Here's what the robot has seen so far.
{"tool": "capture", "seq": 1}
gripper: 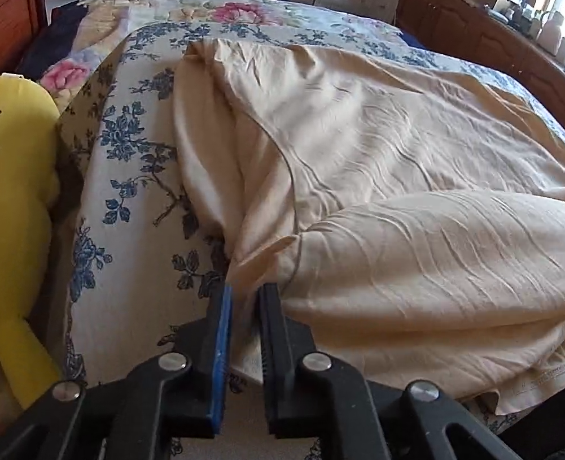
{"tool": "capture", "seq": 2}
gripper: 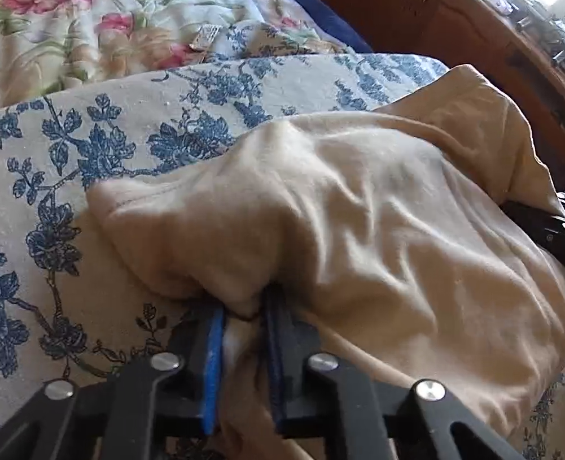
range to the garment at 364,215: 12 cm
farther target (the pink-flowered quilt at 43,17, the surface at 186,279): the pink-flowered quilt at 43,17
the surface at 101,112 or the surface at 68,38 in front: the surface at 101,112
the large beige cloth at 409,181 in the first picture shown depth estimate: 24 cm
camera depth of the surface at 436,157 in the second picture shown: 16 cm
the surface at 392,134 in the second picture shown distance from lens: 16 cm
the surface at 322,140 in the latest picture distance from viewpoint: 14 cm
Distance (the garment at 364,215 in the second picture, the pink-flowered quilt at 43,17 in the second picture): 81 cm
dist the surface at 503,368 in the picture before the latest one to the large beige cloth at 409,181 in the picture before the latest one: 14 cm
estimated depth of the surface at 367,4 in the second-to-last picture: 191 cm
